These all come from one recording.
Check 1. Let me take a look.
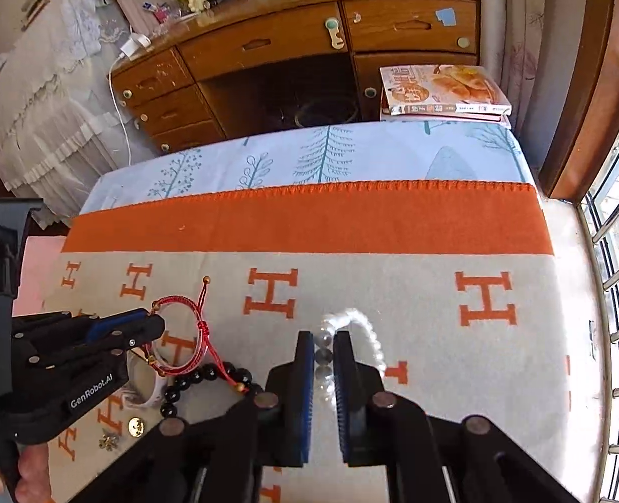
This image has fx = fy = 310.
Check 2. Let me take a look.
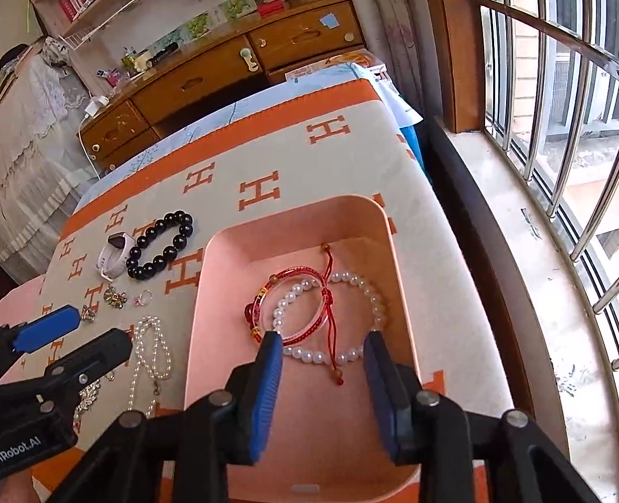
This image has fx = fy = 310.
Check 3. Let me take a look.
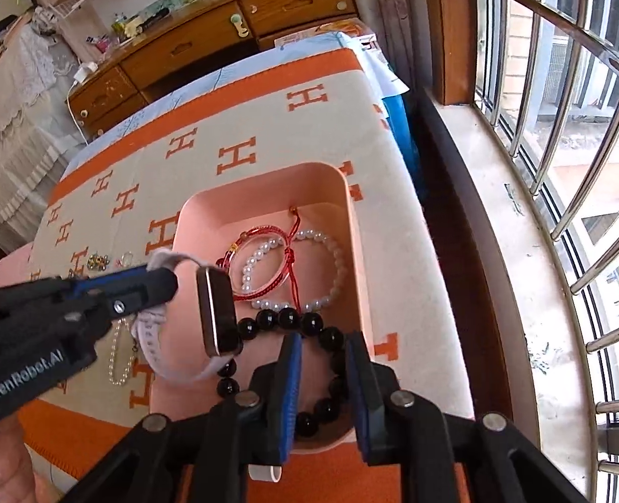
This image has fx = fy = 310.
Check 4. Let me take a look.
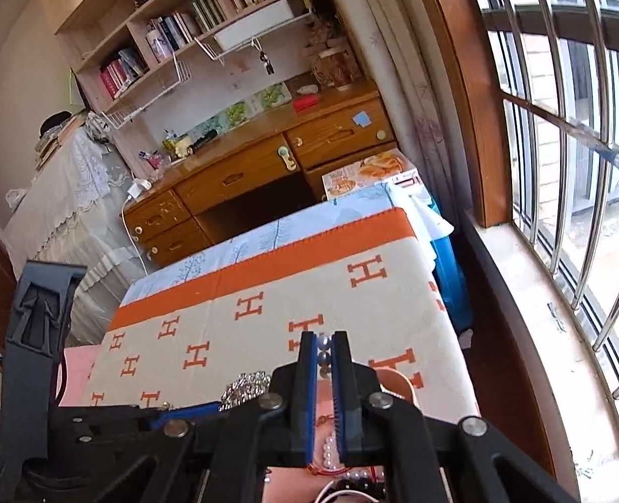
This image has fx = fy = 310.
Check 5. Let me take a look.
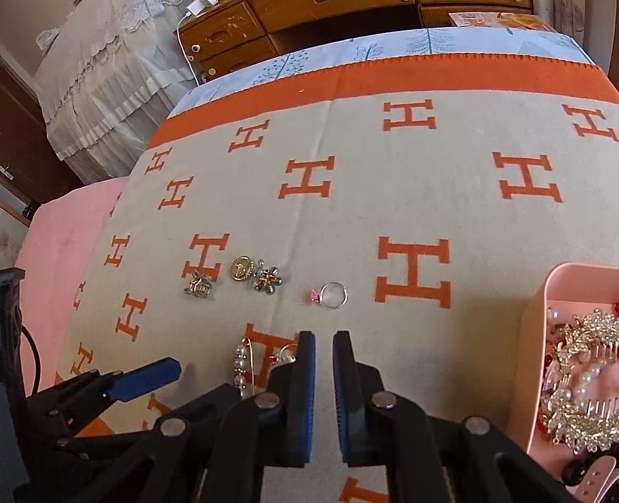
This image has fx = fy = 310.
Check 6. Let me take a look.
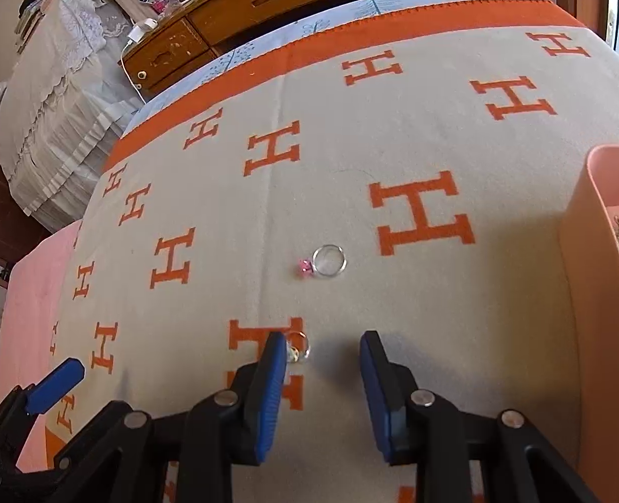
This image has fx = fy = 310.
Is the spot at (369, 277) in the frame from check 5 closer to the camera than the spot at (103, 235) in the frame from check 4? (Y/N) Y
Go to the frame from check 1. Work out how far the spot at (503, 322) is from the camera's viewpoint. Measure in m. About 0.188 meters
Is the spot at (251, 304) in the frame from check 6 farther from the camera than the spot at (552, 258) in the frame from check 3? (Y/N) N
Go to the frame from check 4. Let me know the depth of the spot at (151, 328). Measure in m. About 0.497 meters
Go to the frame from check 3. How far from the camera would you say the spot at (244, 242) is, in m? About 0.235 meters
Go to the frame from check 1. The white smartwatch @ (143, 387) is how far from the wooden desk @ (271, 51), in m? About 0.819 meters
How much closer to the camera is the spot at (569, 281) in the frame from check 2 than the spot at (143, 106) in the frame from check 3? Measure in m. 0.546 meters
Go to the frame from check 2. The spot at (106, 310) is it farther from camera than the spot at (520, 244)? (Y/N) N
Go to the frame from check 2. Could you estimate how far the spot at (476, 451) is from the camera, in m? About 0.055 meters
